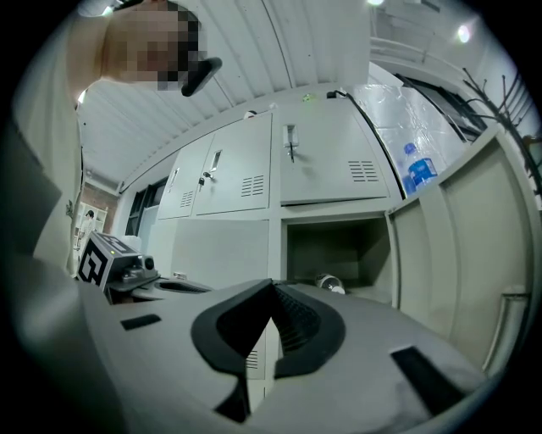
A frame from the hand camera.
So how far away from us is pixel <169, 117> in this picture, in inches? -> 48 in
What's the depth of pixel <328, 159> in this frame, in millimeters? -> 287 mm
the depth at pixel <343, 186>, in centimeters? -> 26 cm
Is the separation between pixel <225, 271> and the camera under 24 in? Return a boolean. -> true
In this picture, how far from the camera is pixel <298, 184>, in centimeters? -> 28 cm
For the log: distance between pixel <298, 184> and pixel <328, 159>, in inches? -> 4 in
